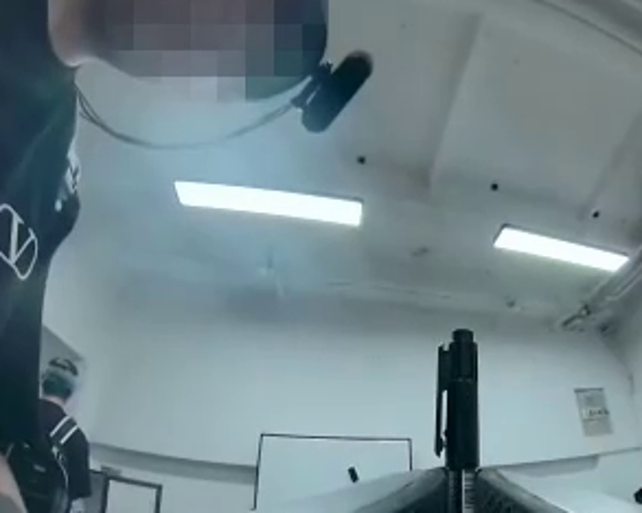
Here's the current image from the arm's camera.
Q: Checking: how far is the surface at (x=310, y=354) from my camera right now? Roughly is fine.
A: about 324 centimeters
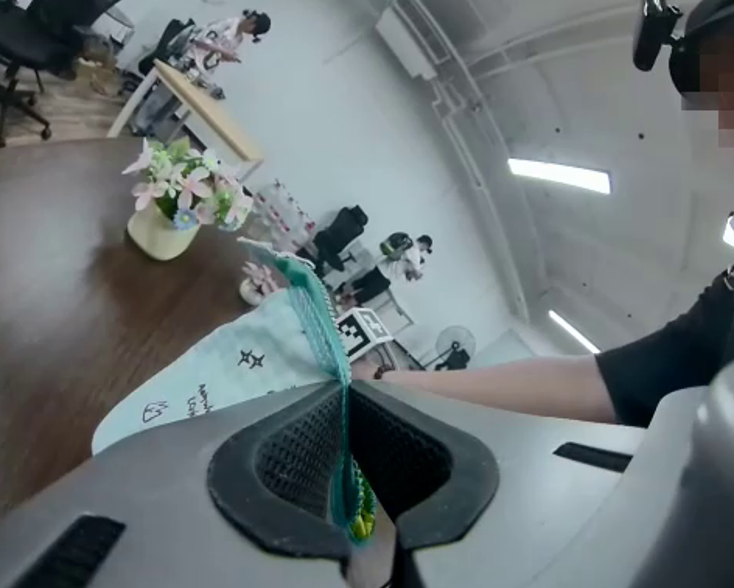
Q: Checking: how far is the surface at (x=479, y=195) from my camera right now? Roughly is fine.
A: about 352 centimeters
